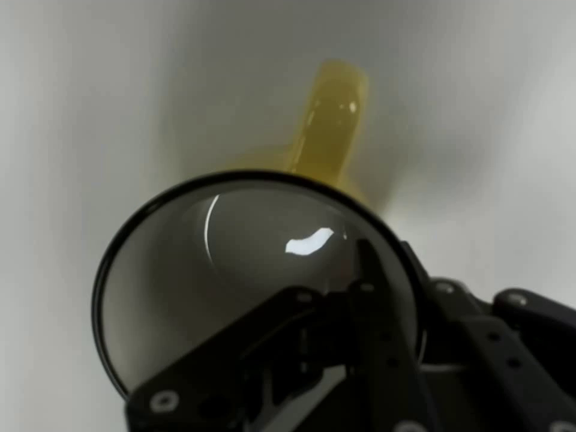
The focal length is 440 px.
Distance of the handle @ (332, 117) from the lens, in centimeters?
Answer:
Depth: 17.3 centimeters.
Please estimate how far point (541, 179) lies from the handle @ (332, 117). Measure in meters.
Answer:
It's about 0.088 meters.
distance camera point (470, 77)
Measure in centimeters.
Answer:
It's roughly 16.5 centimeters from the lens.
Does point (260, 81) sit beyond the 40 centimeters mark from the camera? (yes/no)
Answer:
no
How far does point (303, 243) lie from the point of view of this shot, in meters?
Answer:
Maybe 0.190 meters.
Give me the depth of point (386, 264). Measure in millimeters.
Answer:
Roughly 148 millimeters.
